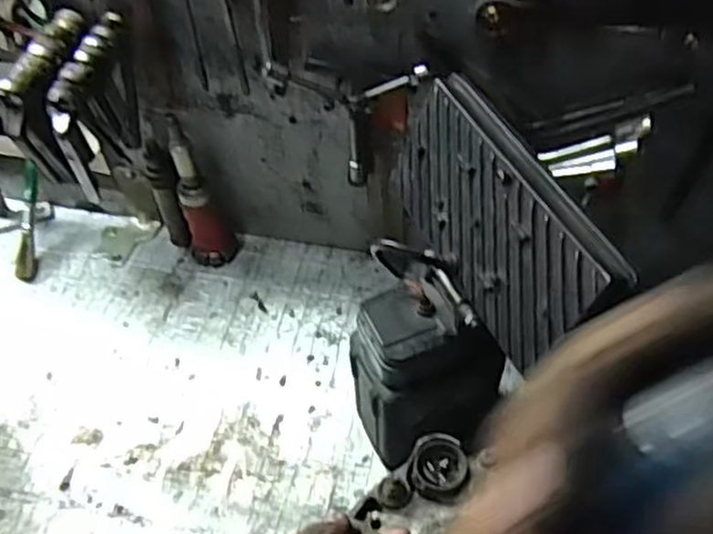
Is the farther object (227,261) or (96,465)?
(227,261)

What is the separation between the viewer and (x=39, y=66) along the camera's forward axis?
1.989ft

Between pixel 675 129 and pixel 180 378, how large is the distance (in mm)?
503

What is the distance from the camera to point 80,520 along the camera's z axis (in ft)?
2.00

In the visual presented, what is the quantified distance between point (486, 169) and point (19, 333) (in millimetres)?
529

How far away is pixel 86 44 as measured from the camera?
613 mm

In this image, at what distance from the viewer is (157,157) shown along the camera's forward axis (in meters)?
0.74

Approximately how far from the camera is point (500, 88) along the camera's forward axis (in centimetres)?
60.4

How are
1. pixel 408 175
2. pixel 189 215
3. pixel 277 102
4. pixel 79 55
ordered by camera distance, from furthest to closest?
pixel 189 215
pixel 277 102
pixel 79 55
pixel 408 175

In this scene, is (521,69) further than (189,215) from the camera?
No

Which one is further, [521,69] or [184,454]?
[184,454]

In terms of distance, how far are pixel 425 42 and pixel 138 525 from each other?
1.540ft

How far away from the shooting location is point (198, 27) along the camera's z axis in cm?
62.8

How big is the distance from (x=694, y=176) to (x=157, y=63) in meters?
0.49

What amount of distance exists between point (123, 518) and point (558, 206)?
447mm

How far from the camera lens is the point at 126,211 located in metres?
0.85

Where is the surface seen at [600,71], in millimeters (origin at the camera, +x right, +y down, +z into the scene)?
(194, -153, 563)

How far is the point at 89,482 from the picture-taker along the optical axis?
0.63m

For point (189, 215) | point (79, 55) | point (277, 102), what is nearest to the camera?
point (79, 55)

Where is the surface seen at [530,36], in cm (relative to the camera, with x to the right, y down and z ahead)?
(13.9, -18.0, 56.7)

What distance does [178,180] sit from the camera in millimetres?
724

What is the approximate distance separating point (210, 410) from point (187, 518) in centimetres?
10.6

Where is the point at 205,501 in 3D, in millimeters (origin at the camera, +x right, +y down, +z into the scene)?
(-131, 207, 614)
